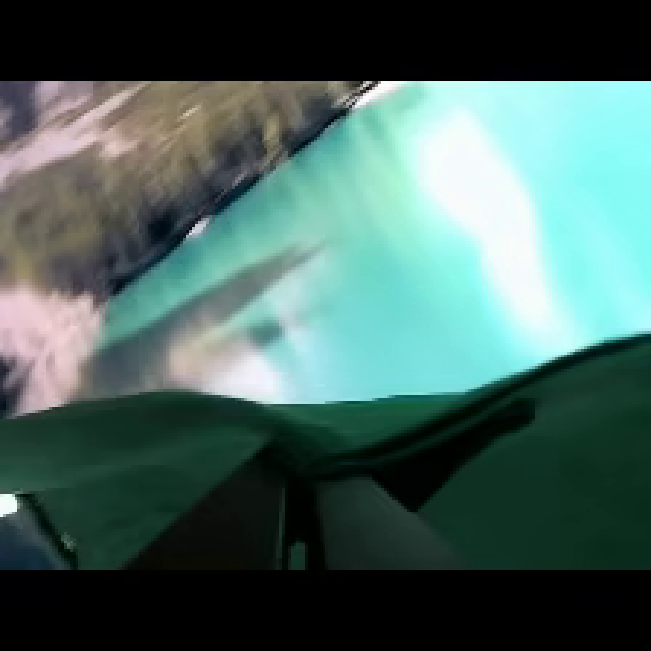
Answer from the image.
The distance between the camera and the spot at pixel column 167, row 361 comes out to 49.0 centimetres.
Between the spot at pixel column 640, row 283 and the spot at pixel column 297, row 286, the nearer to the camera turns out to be the spot at pixel column 640, row 283.
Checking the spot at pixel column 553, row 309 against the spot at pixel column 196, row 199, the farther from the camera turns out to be the spot at pixel column 196, row 199.
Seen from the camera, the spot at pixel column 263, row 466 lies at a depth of 14.0 centimetres.
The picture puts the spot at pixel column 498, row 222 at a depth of 31.9 centimetres.
